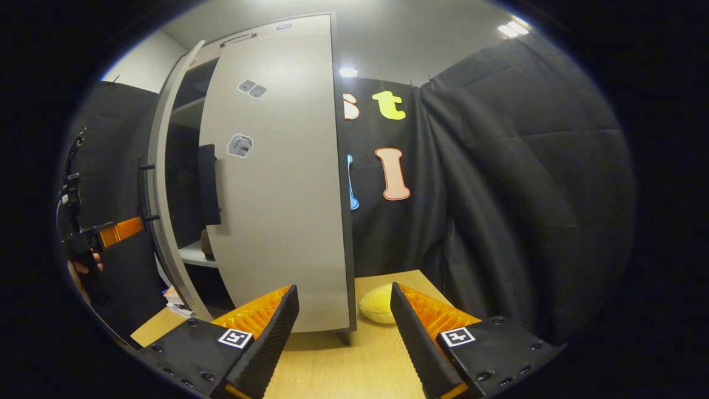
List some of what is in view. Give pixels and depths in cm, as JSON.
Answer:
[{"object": "shoe cabinet", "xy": [188, 179], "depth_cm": 44.9}]

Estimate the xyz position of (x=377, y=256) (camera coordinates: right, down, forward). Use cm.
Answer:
(12.9, 35.1, 101.9)

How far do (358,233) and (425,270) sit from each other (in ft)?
1.675

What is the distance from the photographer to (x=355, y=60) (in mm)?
1182

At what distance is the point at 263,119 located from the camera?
258 millimetres

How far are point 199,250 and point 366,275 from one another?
85.4 cm

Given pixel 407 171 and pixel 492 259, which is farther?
pixel 407 171

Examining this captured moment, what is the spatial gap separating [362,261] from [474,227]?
0.614 metres

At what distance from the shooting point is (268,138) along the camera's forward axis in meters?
0.265

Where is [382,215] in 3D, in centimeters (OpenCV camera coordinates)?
(14.9, 9.6, 102.1)

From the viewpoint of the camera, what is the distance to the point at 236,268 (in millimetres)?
259

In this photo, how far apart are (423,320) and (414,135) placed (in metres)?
1.233

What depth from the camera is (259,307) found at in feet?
0.317

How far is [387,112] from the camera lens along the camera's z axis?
1124 mm

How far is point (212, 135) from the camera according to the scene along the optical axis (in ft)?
0.736

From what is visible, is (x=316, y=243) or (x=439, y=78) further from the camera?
(x=439, y=78)

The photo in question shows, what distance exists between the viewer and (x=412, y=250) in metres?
1.064

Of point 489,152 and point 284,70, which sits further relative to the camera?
point 489,152
